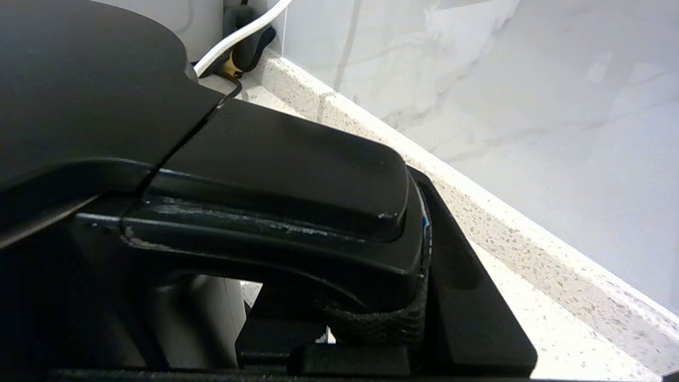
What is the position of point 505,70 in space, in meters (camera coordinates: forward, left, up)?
(0.264, -0.129, 0.094)

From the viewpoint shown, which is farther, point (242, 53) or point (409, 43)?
point (242, 53)

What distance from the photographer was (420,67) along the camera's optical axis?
311 millimetres

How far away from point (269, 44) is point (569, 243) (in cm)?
38.5

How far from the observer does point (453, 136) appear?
323mm

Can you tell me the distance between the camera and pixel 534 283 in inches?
12.19

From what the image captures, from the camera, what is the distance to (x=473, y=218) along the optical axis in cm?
32.1

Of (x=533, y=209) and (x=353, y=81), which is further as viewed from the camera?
(x=353, y=81)

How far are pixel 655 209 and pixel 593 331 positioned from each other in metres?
0.12

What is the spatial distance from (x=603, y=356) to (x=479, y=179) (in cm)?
17.6

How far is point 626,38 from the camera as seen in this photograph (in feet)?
0.69

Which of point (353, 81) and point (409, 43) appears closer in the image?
point (409, 43)

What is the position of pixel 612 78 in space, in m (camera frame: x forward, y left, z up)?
(0.223, -0.180, 0.075)

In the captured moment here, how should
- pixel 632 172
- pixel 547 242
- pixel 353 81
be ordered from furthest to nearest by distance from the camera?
pixel 353 81 > pixel 547 242 > pixel 632 172

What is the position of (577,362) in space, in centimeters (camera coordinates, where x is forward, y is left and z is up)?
(27.0, -19.0, -13.8)

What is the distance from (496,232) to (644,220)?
0.343 ft

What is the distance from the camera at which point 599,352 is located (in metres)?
0.28

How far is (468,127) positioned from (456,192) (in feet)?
0.20

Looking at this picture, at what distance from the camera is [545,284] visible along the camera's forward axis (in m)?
0.30

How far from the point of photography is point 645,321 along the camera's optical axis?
0.855 ft

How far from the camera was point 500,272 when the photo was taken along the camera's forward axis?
31.5 cm

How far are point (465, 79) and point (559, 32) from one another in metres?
0.07

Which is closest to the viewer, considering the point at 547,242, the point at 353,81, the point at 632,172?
the point at 632,172
